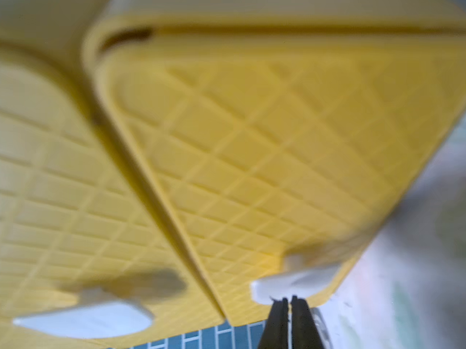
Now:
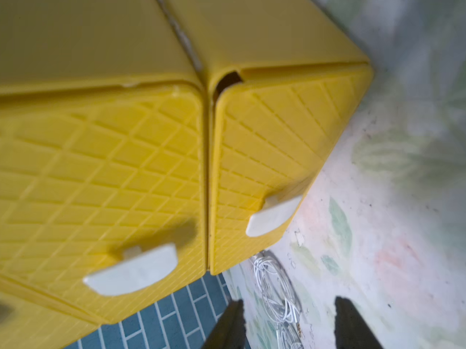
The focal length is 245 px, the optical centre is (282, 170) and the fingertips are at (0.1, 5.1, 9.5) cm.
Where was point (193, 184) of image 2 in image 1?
[140, 228]
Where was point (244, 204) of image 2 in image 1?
[247, 259]
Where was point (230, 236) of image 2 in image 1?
[242, 292]
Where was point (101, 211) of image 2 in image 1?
[0, 246]
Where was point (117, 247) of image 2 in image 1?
[67, 285]
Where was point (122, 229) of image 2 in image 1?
[57, 269]
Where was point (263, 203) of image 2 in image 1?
[281, 262]
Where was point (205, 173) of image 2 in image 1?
[154, 214]
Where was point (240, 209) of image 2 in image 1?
[243, 264]
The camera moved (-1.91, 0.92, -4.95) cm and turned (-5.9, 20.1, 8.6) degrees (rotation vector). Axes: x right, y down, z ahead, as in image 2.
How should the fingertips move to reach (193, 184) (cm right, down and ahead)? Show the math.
In image 1: (140, 228)
Lens distortion: small
With the camera's turn undone = (140, 228) rotated by (5.9, -20.1, -8.6) degrees = (9, 251)
Shift in x = 9 - 193 = -184 px
Pixels from centre = 9 - 282 = -273 px
Depth = (focal length · move right - pixels from centre · move ahead) / shift = (245 · (-1.91) - (-273) · (-4.95)) / (-184) = (-467.95 - 1351.35) / (-184) = -1819.3 / (-184) = 9.9 cm
Right of the camera = (x - centre x) · depth / focal length = (193 - 282) · 9.9 / 245 = -3.6 cm
Down from the camera = (y - centre y) · depth / focal length = (184 - 170) · 9.9 / 245 = 0.6 cm
Offset = (right, down, depth) - fingertips = (-3.6, 0.6, 9.9) - (0.1, 5.1, 9.5) = (-3.7, -4.5, 0.4) cm
Between the fingers? no
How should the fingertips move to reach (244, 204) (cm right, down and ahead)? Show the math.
In image 1: (247, 259)
Lens distortion: small
With the camera's turn undone = (247, 259) rotated by (5.9, -20.1, -8.6) degrees = (168, 251)
Shift in x = 168 - 244 = -76 px
Pixels from centre = 168 - 282 = -114 px
Depth = (focal length · move right - pixels from centre · move ahead) / shift = (245 · (-1.91) - (-114) · (-4.95)) / (-76) = (-467.95 - 564.3) / (-76) = -1032.25 / (-76) = 13.6 cm
Right of the camera = (x - centre x) · depth / focal length = (244 - 282) · 13.6 / 245 = -2.1 cm
Down from the camera = (y - centre y) · depth / focal length = (204 - 170) · 13.6 / 245 = 1.9 cm
Offset = (right, down, depth) - fingertips = (-2.1, 1.9, 13.6) - (0.1, 5.1, 9.5) = (-2.2, -3.2, 4.1) cm
Between the fingers? no
